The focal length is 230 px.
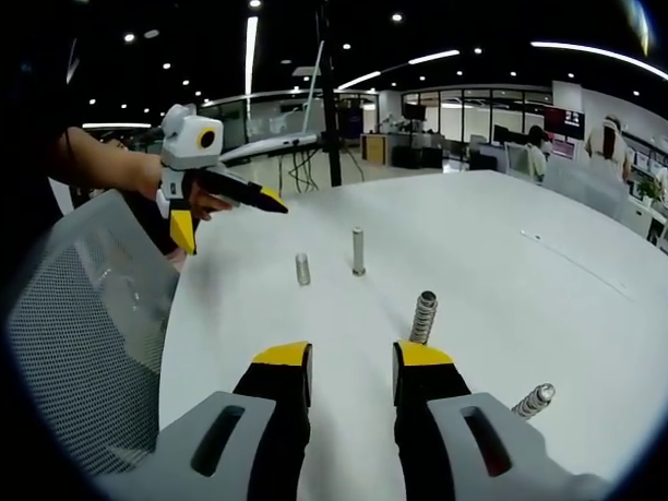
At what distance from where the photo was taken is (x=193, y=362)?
167 millimetres

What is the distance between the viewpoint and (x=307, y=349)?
0.327ft

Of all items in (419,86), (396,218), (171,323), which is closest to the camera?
(171,323)

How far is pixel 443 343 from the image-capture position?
0.18 m

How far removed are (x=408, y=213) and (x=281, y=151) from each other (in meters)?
0.34

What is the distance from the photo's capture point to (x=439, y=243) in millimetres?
326

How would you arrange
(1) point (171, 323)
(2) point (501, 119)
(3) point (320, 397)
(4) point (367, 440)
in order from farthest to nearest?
(2) point (501, 119), (1) point (171, 323), (3) point (320, 397), (4) point (367, 440)

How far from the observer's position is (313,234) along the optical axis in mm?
387

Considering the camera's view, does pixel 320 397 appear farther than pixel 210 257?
No

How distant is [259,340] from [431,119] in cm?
641.2

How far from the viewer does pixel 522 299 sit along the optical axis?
0.20m

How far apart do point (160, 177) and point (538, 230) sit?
65.0 centimetres

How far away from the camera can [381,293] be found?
0.24 m

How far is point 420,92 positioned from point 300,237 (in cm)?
634.3

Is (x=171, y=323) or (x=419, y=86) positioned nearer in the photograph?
(x=171, y=323)

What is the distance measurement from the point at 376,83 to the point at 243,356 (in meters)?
6.52

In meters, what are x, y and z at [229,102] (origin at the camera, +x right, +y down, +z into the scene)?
(-2.647, -3.646, 4.447)

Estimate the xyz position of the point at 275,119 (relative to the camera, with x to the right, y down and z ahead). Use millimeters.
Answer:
(-1405, -3055, 4681)

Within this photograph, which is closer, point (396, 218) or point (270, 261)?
point (270, 261)

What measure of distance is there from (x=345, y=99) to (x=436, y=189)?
18.427 feet

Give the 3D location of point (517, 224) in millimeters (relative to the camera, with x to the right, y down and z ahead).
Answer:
(385, -52, 370)

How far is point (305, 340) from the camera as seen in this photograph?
0.20m

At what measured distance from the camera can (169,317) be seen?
0.22m
